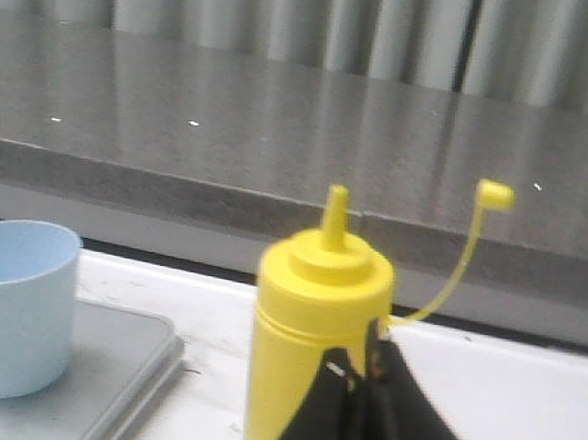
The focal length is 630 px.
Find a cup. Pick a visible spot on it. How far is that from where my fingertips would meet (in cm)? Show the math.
Where the fingertips would meet: at (367, 394), depth ≈ 11.7 cm
Cup: at (9, 303), depth ≈ 31.8 cm
Forward = object depth − fingertip depth = 31.8 − 11.7 = 20.1 cm
Right of the fingertips ≈ -17.4 cm
Down from the fingertips ≈ 0.9 cm
Distance = √(forward² + right² + down²) = √(20.1² + (-17.4)² + 0.9²) = 26.6 cm
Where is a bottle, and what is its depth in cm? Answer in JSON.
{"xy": [297, 352], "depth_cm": 28.6}
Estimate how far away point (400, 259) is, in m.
0.531
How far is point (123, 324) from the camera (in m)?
0.437
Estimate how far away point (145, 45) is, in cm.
109.5
